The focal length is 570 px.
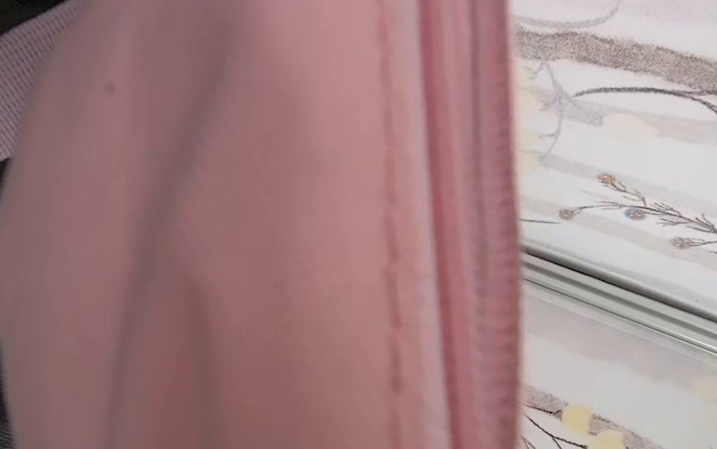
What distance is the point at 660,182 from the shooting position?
1.984 ft

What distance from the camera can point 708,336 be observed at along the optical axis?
0.758 m

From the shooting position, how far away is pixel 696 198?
59.7cm

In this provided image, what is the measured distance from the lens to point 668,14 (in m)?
0.446

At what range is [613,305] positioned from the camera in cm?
79.1

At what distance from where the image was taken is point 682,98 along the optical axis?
50.5 cm

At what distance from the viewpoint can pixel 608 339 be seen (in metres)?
0.794
